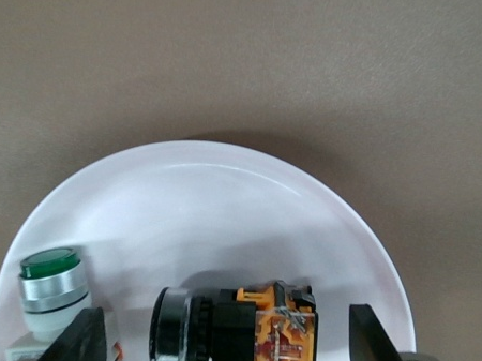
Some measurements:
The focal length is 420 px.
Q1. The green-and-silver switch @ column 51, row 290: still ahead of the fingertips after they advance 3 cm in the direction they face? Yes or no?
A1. no

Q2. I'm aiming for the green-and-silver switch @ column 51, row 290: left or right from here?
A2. left

